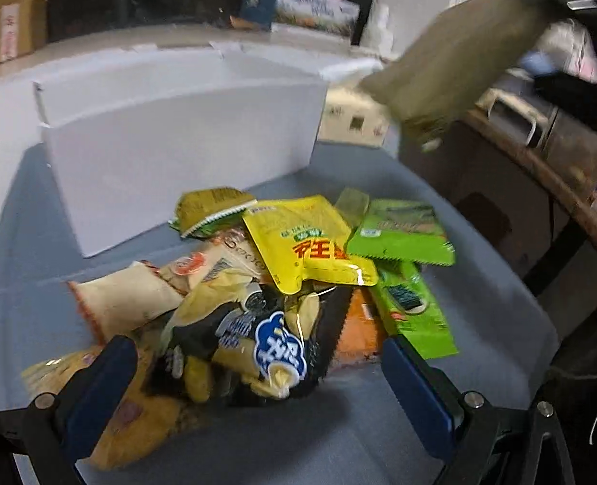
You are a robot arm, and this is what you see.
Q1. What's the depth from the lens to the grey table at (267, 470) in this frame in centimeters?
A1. 12.9 cm

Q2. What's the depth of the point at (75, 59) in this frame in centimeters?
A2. 27.0 cm

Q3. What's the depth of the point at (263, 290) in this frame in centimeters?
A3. 17.0 cm

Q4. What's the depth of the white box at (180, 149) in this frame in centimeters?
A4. 21.0 cm

